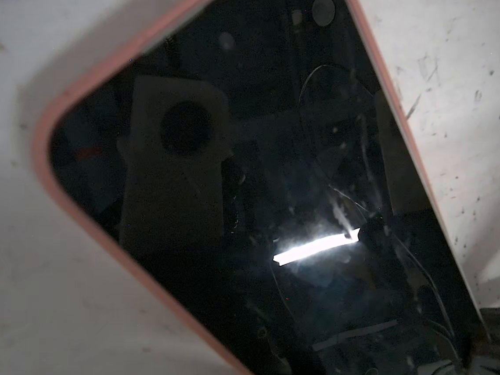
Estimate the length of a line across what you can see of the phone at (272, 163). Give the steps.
Actual size ≈ 13.8 cm
Endpoints: (150, 32), (459, 362)
Size in the image = √((459 - 150)² + (362 - 32)²) = 452 px
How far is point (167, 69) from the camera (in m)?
0.063
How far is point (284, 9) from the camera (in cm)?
6.8
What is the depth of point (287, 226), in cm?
8.0
